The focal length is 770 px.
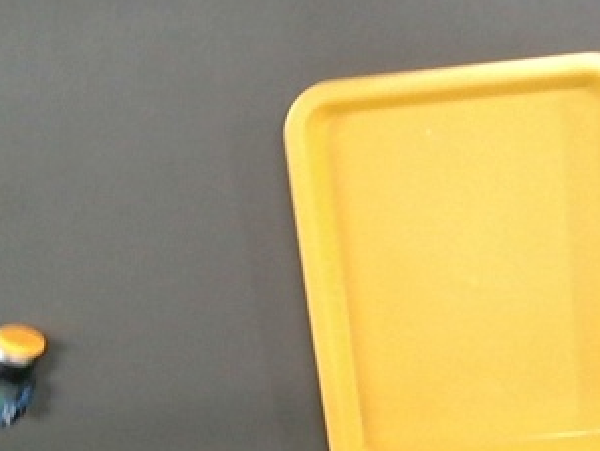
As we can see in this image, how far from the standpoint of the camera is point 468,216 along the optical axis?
1.992 ft

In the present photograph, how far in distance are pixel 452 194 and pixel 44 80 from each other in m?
0.339

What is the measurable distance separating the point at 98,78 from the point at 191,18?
0.295 ft

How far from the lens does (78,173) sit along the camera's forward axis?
26.14 inches

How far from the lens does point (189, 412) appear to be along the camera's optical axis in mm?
675

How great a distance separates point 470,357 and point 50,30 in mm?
427

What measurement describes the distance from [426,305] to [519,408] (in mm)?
120

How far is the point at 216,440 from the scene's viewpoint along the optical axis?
0.674 metres

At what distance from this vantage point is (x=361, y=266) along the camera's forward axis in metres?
0.627

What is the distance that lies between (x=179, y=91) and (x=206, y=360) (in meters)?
0.223

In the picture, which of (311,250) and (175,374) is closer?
(311,250)

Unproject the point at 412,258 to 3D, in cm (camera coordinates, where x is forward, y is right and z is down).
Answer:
(61.9, 9.2, 2.7)

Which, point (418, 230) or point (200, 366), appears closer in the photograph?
point (418, 230)

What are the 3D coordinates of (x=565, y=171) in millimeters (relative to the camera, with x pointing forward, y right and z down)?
(590, 209, -43)

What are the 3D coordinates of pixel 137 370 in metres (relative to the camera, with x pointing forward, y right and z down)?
(0.678, -0.139, 0.127)

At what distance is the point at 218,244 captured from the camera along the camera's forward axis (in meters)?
0.650

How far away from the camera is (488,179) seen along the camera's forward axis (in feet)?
1.971

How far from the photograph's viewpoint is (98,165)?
0.660 m

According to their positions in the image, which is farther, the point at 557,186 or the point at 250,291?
the point at 250,291

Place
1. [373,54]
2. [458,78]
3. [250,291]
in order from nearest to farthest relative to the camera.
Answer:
[458,78]
[373,54]
[250,291]

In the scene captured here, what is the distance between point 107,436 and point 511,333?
0.366m

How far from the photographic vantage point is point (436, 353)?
626mm

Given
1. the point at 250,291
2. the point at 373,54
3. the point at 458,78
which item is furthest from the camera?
the point at 250,291
